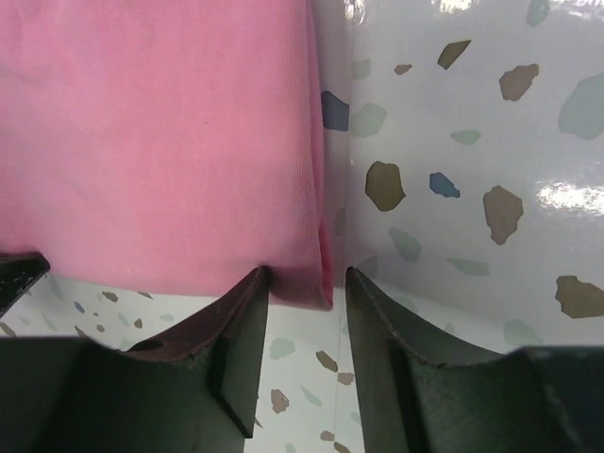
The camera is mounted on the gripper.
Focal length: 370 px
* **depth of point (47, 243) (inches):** 8.3
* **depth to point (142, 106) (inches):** 5.7
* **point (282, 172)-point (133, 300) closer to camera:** point (282, 172)
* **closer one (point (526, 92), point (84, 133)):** point (526, 92)
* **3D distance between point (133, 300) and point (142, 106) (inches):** 5.2
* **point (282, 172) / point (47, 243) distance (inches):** 6.4
